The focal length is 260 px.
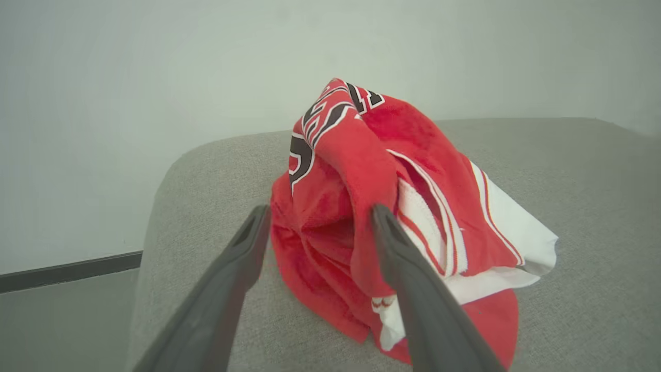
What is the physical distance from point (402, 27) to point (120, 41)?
1.216 ft

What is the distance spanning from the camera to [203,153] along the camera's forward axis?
0.277 meters

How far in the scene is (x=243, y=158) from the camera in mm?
260

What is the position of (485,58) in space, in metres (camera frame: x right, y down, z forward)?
(0.259, -0.247, 0.421)

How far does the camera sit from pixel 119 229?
48.0 centimetres

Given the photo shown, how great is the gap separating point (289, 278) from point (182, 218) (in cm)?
12.0

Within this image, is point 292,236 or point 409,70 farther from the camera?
point 409,70

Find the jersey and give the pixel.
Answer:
[351,171]

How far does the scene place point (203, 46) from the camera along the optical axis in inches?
12.79

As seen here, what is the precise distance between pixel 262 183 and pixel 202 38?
9.29 inches

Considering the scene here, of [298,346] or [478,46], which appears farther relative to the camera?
[478,46]

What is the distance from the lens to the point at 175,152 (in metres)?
0.413

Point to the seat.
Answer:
[568, 171]

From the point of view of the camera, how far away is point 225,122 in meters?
0.400

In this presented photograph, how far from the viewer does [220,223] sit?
197mm

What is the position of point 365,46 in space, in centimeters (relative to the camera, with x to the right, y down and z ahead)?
(5.0, -23.5, 37.3)

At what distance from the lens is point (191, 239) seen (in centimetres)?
19.1

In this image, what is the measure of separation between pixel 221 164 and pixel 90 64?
9.36 inches

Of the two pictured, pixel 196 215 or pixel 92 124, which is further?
pixel 92 124
